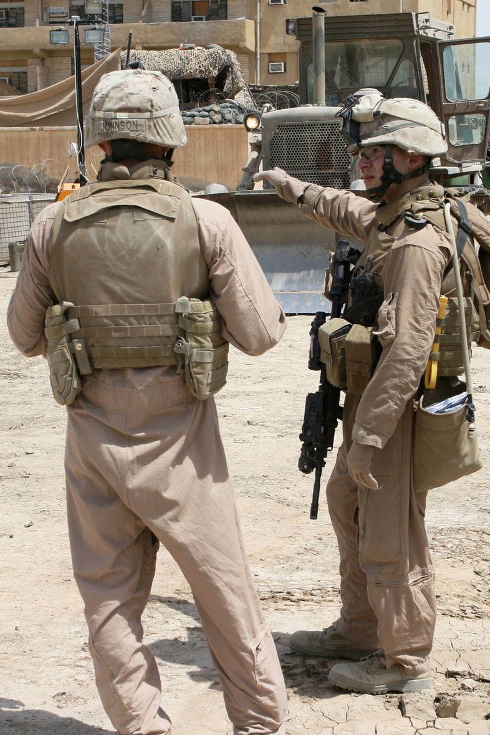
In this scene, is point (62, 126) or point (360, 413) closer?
point (360, 413)

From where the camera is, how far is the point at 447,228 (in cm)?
299

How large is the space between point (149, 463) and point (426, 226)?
3.45 ft

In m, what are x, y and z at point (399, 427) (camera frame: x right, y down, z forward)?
(0.45, 0.18, 3.07)

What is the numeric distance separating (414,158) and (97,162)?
19.4 meters

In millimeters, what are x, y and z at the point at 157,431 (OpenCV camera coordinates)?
(-220, 159, 2631)

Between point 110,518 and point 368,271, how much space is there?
1118 millimetres

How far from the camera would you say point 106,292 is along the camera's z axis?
2.61 metres

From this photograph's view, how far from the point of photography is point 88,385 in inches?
106

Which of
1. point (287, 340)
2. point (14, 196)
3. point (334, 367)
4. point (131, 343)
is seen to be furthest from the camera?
point (14, 196)

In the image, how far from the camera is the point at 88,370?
8.66 ft

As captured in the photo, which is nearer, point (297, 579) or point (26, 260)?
point (26, 260)

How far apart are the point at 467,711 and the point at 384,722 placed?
0.26 meters

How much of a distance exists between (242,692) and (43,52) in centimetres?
4202

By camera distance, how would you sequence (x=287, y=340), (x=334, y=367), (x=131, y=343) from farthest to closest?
(x=287, y=340) > (x=334, y=367) > (x=131, y=343)

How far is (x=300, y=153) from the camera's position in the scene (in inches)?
426

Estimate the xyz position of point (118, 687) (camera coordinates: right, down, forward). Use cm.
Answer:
(-32, 81, 269)

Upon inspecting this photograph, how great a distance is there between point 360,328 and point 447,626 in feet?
4.13

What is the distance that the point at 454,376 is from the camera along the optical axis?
310 cm

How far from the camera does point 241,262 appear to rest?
8.73 feet

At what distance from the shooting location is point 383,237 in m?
3.15

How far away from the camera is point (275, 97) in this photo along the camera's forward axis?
26124mm

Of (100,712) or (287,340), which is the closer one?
(100,712)
